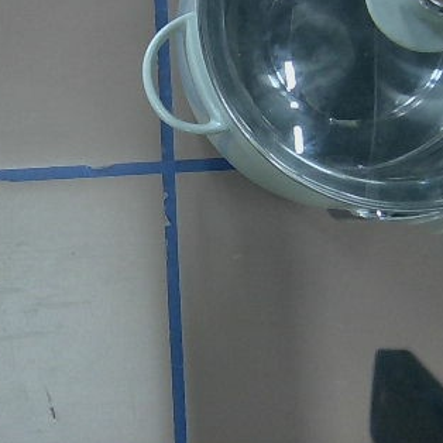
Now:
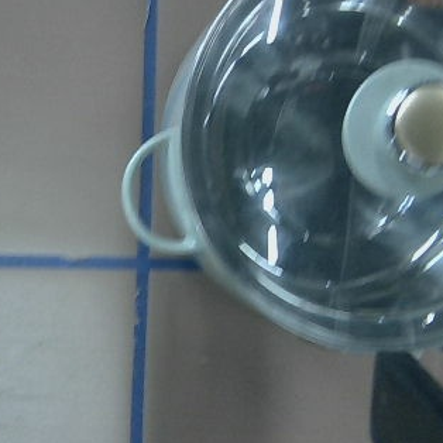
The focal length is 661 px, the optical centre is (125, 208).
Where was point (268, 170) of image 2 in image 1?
[288, 62]
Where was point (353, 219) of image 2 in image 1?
[379, 102]
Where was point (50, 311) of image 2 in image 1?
[79, 219]
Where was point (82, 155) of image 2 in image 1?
[99, 61]
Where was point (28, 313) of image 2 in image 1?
[58, 224]
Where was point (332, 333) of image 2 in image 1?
[364, 203]
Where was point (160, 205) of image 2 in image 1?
[180, 105]
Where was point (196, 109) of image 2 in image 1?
out of view
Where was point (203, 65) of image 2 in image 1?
out of view
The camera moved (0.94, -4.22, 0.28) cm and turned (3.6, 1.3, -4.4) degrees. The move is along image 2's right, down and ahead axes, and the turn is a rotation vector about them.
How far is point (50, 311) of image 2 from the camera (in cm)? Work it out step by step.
In image 1: (79, 219)
Lens distortion: small
Without the rotation = (79, 219) rotated by (-3.6, -1.3, 4.4) degrees = (61, 256)
Parallax in y = 256 − 311 = -55 px
Pixels from centre = 256 − 208 = 48 px
Depth = (focal length × move down − pixels from centre × move ahead) ÷ parallax = (661 × (-4.22) − 48 × 0.28) ÷ (-55) = (-2789.42 − 13.44) ÷ (-55) = -2802.86 ÷ (-55) = 51.0 cm
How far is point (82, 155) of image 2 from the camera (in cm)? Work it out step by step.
In image 1: (99, 61)
Lens distortion: small
Without the rotation = (99, 61) rotated by (-3.6, -1.3, 4.4) degrees = (94, 102)
Parallax in y = 102 − 155 = -53 px
Pixels from centre = 102 − 208 = -106 px
Depth = (focal length × move down − pixels from centre × move ahead) ÷ parallax = (661 × (-4.22) − (-106) × 0.28) ÷ (-53) = (-2789.42 − (-29.68)) ÷ (-53) = -2759.74 ÷ (-53) = 52.1 cm
